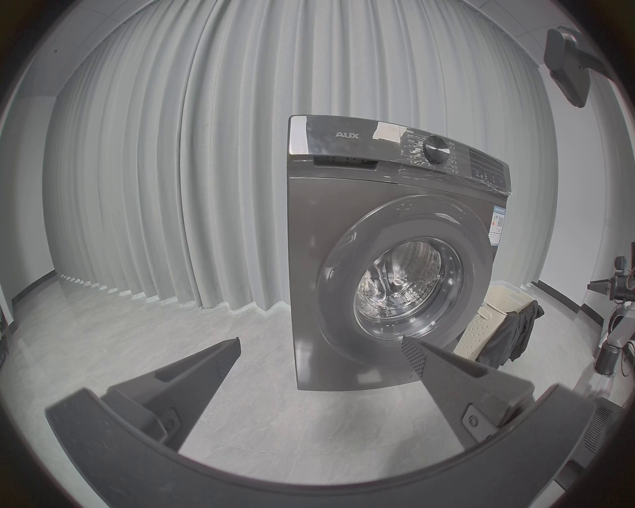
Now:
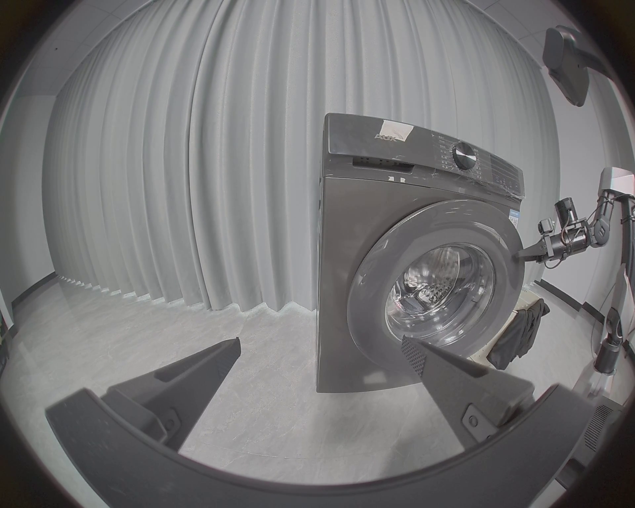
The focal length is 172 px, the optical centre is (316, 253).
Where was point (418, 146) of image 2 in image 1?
[383, 142]
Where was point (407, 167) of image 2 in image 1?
[373, 164]
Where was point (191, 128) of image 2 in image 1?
[182, 131]
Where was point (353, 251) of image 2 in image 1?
[319, 249]
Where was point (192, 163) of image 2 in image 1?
[183, 165]
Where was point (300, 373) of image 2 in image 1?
[283, 370]
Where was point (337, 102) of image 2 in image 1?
[323, 103]
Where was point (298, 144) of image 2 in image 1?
[284, 145]
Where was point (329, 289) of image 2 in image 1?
[297, 286]
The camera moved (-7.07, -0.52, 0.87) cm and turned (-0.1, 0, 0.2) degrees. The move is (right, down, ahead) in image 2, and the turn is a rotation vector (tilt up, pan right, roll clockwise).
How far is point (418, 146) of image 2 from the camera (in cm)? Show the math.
In image 1: (383, 142)
Lens distortion: too large to triangulate
Estimated depth ≈ 27.0 cm
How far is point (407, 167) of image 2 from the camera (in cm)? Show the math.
In image 1: (373, 164)
Lens distortion: too large to triangulate
Estimated depth ≈ 28.7 cm
